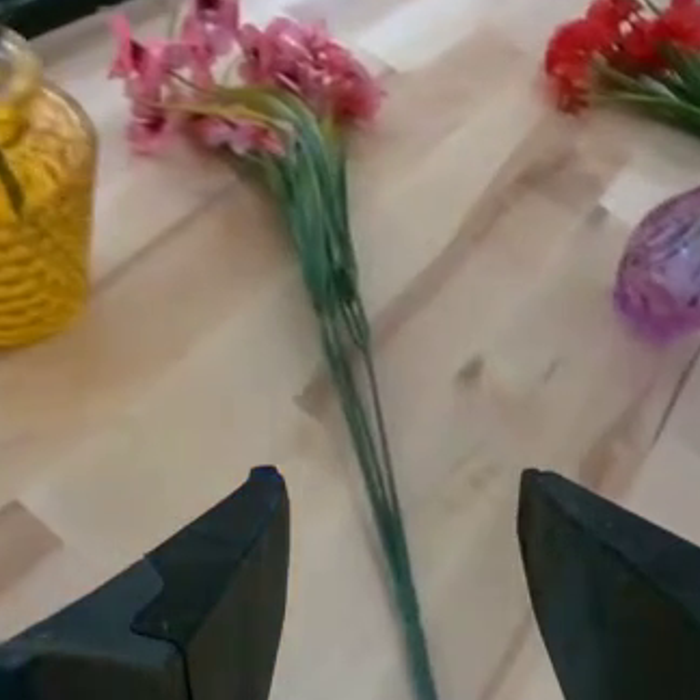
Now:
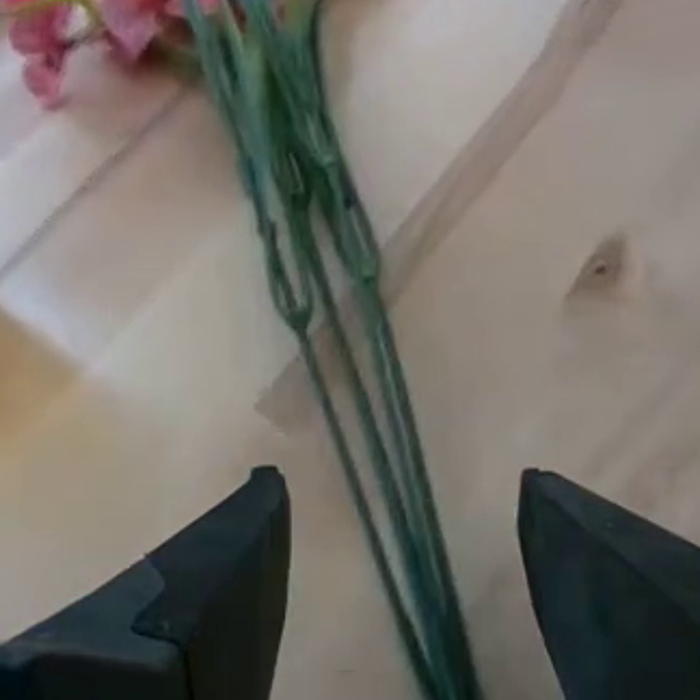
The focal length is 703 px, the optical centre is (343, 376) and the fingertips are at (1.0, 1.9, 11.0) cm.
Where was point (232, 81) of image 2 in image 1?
[289, 196]
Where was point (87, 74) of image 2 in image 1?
[171, 142]
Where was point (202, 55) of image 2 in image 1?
[268, 168]
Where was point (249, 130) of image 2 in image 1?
[303, 233]
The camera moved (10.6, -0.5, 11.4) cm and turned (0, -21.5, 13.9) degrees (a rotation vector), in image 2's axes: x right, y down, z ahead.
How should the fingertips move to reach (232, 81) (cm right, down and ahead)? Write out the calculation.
Same point in image 1: (289, 196)
Lens distortion: small
With the camera's turn undone = (289, 196) rotated by (0, 21.5, -13.9) degrees = (512, 176)
Shift in x = 512 - 232 = 280 px
Pixels from centre = 512 - 343 = 169 px
Depth = (focal length * move right - pixels from centre * move ahead) / shift = (703 * 10.6 - 169 * 11.4) / 280 = (7451.8 - 1926.6) / 280 = 5525.2 / 280 = 19.7 cm
Right of the camera = (x - centre x) * depth / focal length = (232 - 343) * 19.7 / 703 = -3.1 cm
Down from the camera = (y - centre y) * depth / focal length = (81 - 376) * 19.7 / 703 = -8.3 cm
From the fingertips = (right, down, depth) - fingertips = (-3.1, -8.3, 19.7) - (1.0, 1.9, 11.0) = (-4.1, -10.2, 8.7) cm
Would closing now pinch that exact spot? no
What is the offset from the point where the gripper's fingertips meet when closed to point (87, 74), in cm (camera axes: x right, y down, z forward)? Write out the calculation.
Same point in image 1: (171, 142)
Lens distortion: small
With the camera's turn undone = (171, 142) rotated by (0, 21.5, -13.9) degrees = (387, 165)
Shift in x = 387 - 87 = 300 px
Pixels from centre = 387 - 343 = 44 px
Depth = (focal length * move right - pixels from centre * move ahead) / shift = (703 * 10.6 - 44 * 11.4) / 300 = (7451.8 - 501.6) / 300 = 6950.2 / 300 = 23.2 cm
Right of the camera = (x - centre x) * depth / focal length = (87 - 343) * 23.2 / 703 = -8.4 cm
Down from the camera = (y - centre y) * depth / focal length = (74 - 376) * 23.2 / 703 = -10.0 cm
From the fingertips = (right, down, depth) - fingertips = (-8.4, -10.0, 23.2) - (1.0, 1.9, 11.0) = (-9.4, -11.9, 12.2) cm
Would closing now pinch that exact spot? no
